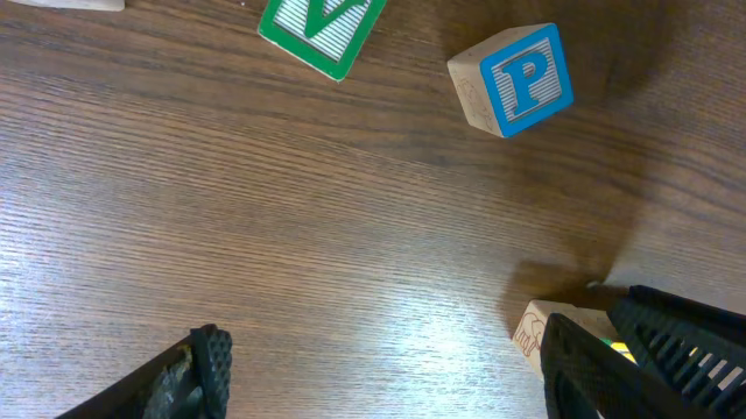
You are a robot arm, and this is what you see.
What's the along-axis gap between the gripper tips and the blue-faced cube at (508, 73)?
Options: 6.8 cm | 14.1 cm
6.8 cm
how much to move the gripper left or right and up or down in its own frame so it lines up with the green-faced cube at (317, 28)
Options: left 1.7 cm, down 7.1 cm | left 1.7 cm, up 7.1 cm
left 1.7 cm, up 7.1 cm
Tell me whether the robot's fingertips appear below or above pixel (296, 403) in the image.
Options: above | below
above
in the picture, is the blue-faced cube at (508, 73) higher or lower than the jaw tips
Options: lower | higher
higher
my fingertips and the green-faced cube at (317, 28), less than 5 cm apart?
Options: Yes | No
No
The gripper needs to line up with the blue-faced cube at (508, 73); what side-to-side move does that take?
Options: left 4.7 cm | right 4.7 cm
right 4.7 cm
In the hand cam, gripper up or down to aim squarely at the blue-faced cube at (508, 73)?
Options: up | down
up
